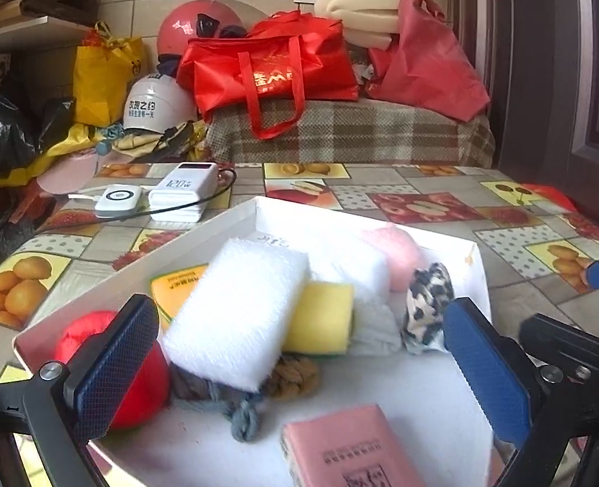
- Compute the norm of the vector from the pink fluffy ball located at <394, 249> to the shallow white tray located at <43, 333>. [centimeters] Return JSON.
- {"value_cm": 27.3}
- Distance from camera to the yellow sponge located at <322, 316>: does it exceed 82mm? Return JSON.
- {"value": true}
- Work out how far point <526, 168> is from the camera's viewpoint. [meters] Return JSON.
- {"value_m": 0.833}
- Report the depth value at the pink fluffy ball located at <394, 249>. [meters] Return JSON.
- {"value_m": 0.284}
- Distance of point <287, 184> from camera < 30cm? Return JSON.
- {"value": false}
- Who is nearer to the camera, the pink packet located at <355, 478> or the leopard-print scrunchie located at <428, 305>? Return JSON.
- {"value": "pink packet"}
